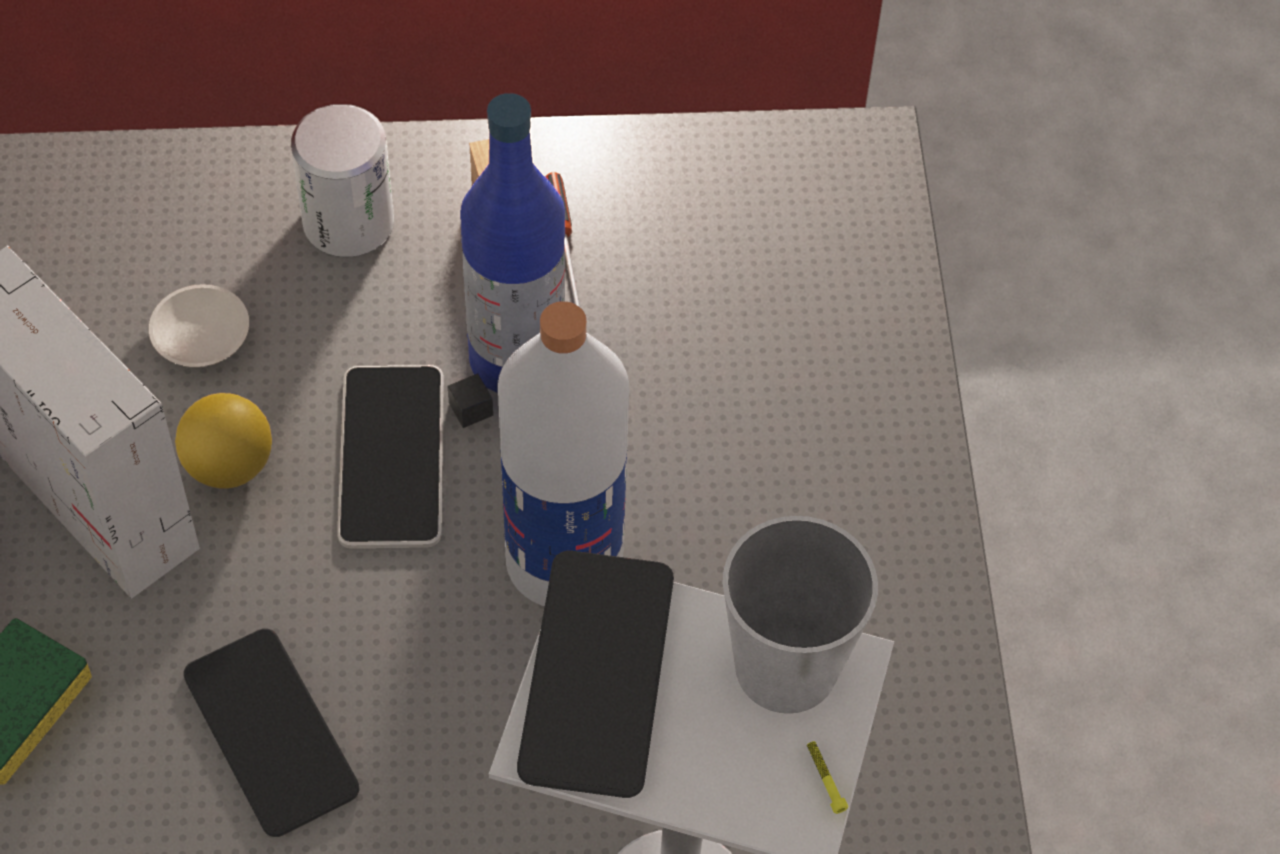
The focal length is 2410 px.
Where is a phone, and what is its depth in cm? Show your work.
Location: (596, 675)
Edges: (534, 664), (658, 682)
Apparent span = √((658 − 534)² + (682 − 664)²) = 125 px
Physical span ≈ 7.3 cm
Distance = focal length × physical span / apparent span = 2410 × 7.3 / 125 = 140.7 cm
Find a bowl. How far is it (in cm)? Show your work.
Location: (199, 325)
Edges: (149, 326), (248, 326)
Apparent span = 248 − 149 = 99 px
Physical span ≈ 7.7 cm
Distance = focal length × physical span / apparent span = 2410 × 7.7 / 99 = 187.4 cm
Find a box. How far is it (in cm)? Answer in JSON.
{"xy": [87, 436], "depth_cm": 161.9}
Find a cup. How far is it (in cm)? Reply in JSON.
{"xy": [796, 606], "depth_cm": 141.2}
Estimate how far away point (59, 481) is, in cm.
172.7
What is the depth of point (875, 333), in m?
1.93
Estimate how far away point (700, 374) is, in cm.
190.0
